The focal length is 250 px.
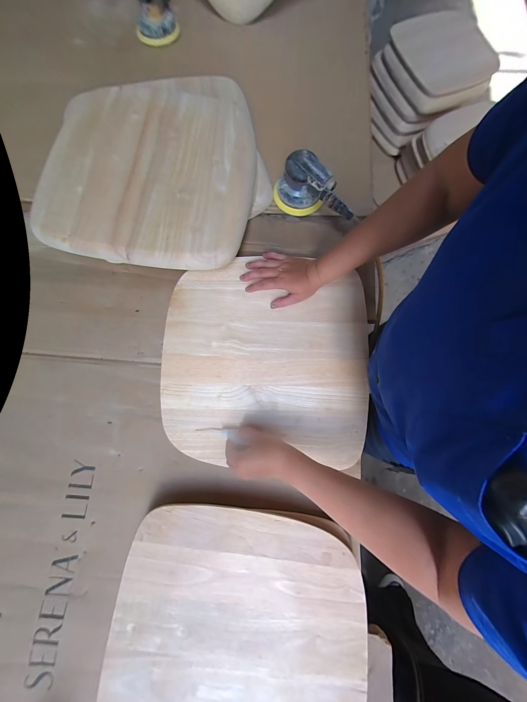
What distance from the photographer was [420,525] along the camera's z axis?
0.301 metres

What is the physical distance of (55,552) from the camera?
18.40 inches

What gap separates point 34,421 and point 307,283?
626mm

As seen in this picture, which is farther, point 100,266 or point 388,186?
point 388,186

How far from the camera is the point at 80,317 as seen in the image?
53.9 centimetres

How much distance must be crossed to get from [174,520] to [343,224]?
70.1cm

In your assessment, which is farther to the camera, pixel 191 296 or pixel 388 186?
pixel 388 186

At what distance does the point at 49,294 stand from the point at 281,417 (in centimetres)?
57.1

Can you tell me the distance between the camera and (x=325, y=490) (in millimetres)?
348

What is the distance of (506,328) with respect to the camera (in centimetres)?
17.9

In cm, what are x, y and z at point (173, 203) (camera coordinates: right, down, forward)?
(-17.8, -29.4, 49.0)

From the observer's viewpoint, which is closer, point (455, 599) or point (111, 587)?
point (455, 599)

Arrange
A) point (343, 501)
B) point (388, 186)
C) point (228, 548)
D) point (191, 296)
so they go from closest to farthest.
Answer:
point (343, 501) < point (228, 548) < point (191, 296) < point (388, 186)

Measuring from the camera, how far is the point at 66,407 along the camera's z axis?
513mm

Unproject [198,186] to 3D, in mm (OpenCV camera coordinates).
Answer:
(-130, -332, 497)

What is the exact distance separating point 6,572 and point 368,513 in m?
0.662

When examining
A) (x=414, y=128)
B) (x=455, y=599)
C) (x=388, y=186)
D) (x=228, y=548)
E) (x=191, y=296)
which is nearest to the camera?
(x=455, y=599)

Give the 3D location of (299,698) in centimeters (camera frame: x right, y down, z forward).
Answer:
(5.7, 54.8, 38.9)

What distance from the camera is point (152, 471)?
1.643 ft

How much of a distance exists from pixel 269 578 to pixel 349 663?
6.91 inches

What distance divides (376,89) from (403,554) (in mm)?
1686

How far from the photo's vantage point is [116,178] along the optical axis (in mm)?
513

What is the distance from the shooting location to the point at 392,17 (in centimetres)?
146.1
